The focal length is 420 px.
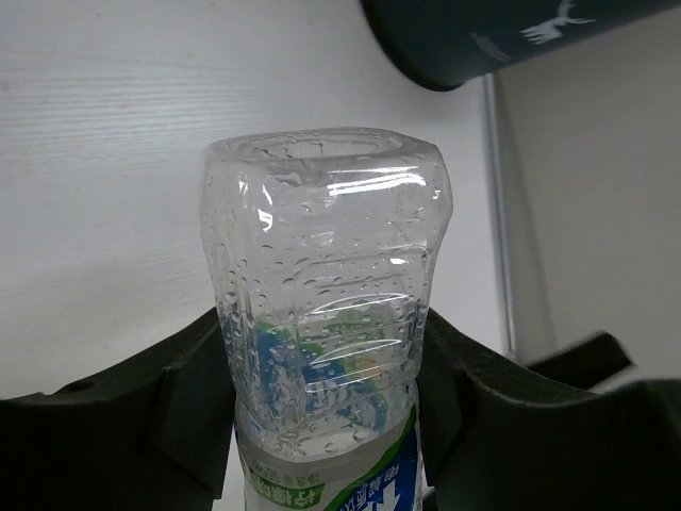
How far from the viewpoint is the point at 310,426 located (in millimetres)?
108

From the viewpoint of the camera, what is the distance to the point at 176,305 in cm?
32.4

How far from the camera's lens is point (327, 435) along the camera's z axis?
109 millimetres

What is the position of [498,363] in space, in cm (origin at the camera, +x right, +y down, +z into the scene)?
(3.2, 2.1, 8.6)

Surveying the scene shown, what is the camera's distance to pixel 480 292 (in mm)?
579

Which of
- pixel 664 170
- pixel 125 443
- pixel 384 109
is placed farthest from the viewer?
pixel 664 170

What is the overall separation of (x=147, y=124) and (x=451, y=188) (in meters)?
0.36

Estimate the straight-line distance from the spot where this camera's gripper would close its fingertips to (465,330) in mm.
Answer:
454

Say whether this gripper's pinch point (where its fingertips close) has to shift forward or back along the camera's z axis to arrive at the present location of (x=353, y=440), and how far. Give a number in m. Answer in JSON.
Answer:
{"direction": "back", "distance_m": 0.039}

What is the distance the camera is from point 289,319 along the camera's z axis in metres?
0.10

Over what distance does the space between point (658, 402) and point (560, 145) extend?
2.061 ft

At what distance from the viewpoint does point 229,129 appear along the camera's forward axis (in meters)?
0.34

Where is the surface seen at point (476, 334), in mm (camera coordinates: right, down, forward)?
(185, 102, 580)

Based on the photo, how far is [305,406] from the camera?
0.11 metres

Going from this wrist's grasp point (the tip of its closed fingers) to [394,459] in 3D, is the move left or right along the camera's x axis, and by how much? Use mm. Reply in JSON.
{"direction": "right", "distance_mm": 20}

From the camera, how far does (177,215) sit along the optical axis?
1.053 feet

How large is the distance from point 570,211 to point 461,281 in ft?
0.64

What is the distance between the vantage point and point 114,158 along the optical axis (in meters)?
0.29

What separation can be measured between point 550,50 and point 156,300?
41.8 centimetres

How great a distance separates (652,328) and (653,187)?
18.5cm

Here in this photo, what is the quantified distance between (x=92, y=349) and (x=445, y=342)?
0.921 feet

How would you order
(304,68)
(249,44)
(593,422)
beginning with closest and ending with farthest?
(593,422) → (249,44) → (304,68)

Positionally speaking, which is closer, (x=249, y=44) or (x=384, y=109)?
(x=249, y=44)

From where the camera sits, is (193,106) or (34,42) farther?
(193,106)

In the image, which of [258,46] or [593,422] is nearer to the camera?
[593,422]

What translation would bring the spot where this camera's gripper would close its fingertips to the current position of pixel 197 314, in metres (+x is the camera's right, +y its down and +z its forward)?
(-0.112, 0.027, 0.185)

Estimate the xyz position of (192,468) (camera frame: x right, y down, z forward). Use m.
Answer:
(-0.033, 0.045, 0.089)
